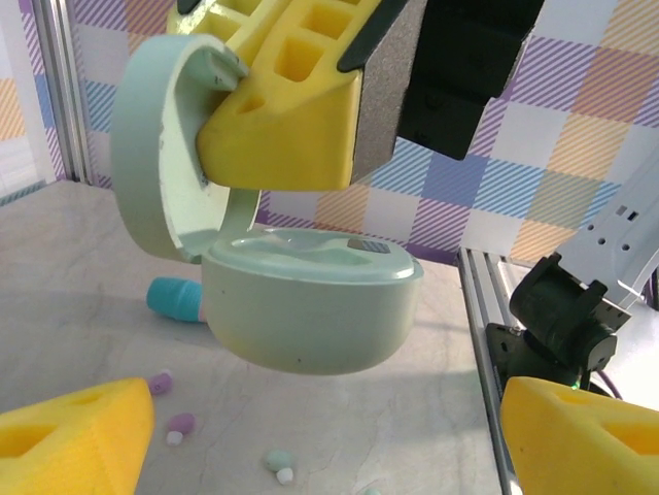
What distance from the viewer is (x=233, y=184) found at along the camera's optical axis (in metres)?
0.099

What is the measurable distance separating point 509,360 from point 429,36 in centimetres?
40.3

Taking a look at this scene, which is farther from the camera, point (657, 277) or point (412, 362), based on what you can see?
point (657, 277)

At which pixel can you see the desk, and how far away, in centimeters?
[81,299], 46.1 centimeters

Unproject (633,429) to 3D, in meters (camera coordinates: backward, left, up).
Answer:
(-0.067, -0.052, -0.030)

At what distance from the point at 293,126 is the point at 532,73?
0.617 meters

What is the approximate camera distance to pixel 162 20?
63.7 cm

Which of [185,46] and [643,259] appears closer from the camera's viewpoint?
[185,46]

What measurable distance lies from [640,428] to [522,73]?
0.628 metres

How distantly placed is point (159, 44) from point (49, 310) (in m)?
0.457

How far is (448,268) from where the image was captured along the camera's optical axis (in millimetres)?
647

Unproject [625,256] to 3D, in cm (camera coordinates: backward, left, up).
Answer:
(-33.3, -25.1, -0.6)

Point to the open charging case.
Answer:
[308,310]

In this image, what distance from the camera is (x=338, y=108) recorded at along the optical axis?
0.289 ft

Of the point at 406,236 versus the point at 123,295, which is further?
the point at 406,236

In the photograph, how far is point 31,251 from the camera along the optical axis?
526 millimetres

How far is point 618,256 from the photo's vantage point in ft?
1.099

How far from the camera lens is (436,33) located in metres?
0.127

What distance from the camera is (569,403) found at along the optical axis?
2.96 inches
